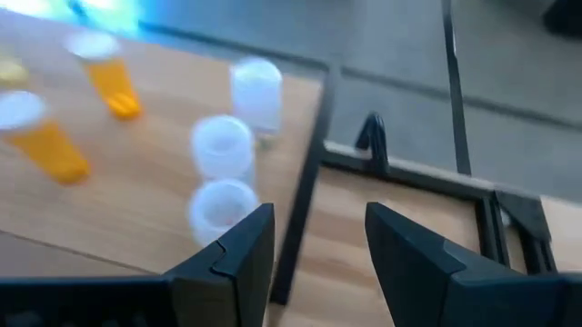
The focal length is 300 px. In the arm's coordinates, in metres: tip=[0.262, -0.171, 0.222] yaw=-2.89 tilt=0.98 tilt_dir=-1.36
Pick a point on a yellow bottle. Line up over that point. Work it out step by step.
Yellow bottle: at (31, 131)
Where the gripper would land: (293, 315)
Gap right in the picture ≈ -0.150 m
Gap up in the picture ≈ 0.055 m
Picture right, in the arm's axes = (cos(yaw), sin(yaw)) = (cos(-2.89), sin(-2.89)) = (-0.969, -0.249)
Picture up, in the arm's axes = (-sin(yaw), cos(yaw)) = (0.249, -0.969)
Move = gap right × picture right + gap up × picture up = -0.150 × (-0.969, -0.249) + 0.055 × (0.249, -0.969) = (0.159, -0.016) m
New position = tip + move = (0.262, -0.171) + (0.159, -0.016) = (0.421, -0.187) m
Length of the move = √(0.159² + (-0.016)²) = 0.160 m
Lined up before the move (within 0.02 m)? 0.160 ≥ 0.02, so no
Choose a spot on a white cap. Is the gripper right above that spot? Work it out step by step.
White cap: at (223, 203)
Where the gripper would land: (293, 315)
Gap right in the picture ≈ -0.043 m
Gap up in the picture ≈ 0.016 m
Picture right, in the arm's axes = (cos(yaw), sin(yaw)) = (cos(-2.89), sin(-2.89)) = (-0.969, -0.249)
Picture up, in the arm's axes = (-sin(yaw), cos(yaw)) = (0.249, -0.969)
Move = gap right × picture right + gap up × picture up = -0.043 × (-0.969, -0.249) + 0.016 × (0.249, -0.969) = (0.046, -0.005) m
New position = tip + move = (0.262, -0.171) + (0.046, -0.005) = (0.308, -0.176) m
Length of the move = √(0.046² + (-0.005)²) = 0.046 m
Lined up (within 0.02 m)? 0.046 ≥ 0.02, so no
